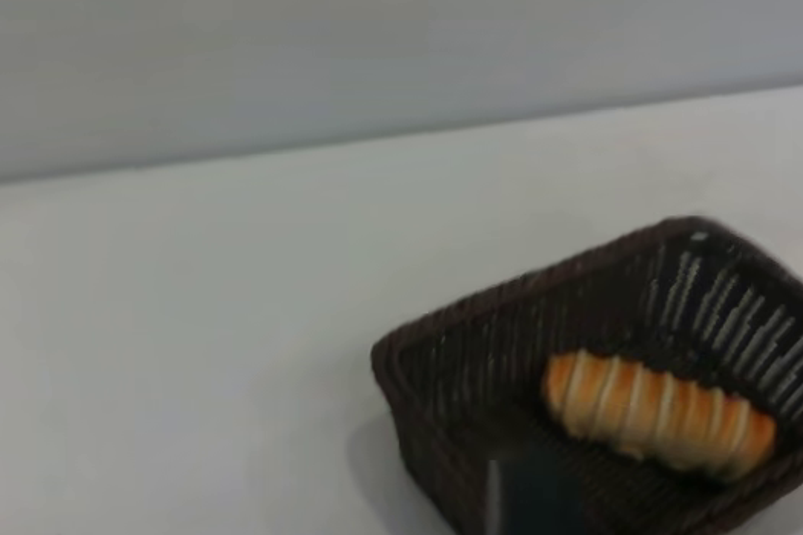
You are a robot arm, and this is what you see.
Estimate how far the basket at x=430, y=457 lies from the bread at x=659, y=415 in the physical scene. Reply in plain English.
The vector from the bread to the basket has a length of 0.164 m.
width of the bread? Reply in plain English.
For the bread, the width is 0.060 m.
